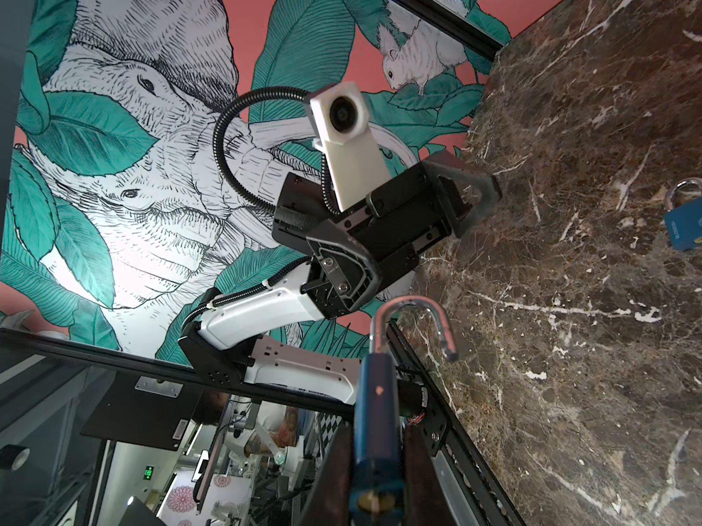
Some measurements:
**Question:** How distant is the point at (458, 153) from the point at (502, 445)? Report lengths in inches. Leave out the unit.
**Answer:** 26.9

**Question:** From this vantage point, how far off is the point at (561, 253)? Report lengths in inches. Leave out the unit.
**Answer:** 14.5

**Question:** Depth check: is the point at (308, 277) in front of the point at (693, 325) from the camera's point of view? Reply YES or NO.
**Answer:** NO

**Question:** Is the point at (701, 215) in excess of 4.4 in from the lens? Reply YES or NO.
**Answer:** YES

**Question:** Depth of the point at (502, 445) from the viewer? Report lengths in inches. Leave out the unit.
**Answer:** 14.5

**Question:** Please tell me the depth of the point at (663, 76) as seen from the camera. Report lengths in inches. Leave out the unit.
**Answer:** 12.2

